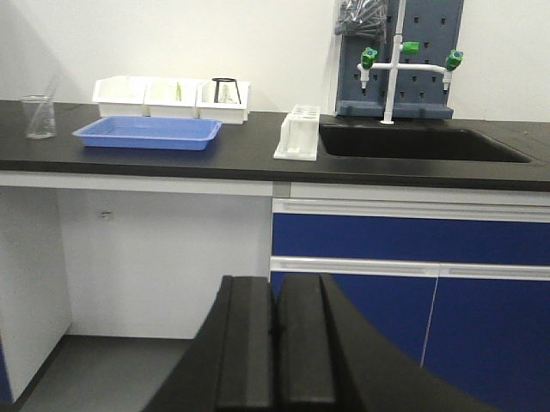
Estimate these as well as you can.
Estimate the camera's range to the surface at x=378, y=323. In m, please. Tell me briefly. Answer: About 1.0 m.
What's the length of the vector from the surface at x=499, y=258 to the surface at x=34, y=348 (m)? Tell me briefly. Answer: 1.3 m or so.
How far does the surface at x=499, y=258 lie from the point of view of this shot (m)? Answer in a sentence. Answer: The surface at x=499, y=258 sits about 1.0 m away.
how much further is the surface at x=70, y=322 than the surface at x=126, y=154 from the cam
In m, please. Tell me briefly. Answer: 0.5 m behind.
Please report the distance between the lens and the surface at x=160, y=45. In m, please. Tell me briefly. Answer: Approximately 1.5 m.
Estimate how far from the lens the surface at x=467, y=45 is. In m, please. Tell me briefly. Answer: Roughly 1.5 m from the viewpoint.
What's the z-distance of the surface at x=34, y=348 from the camera (m)? Tell me briefly. Answer: Looks like 1.2 m.
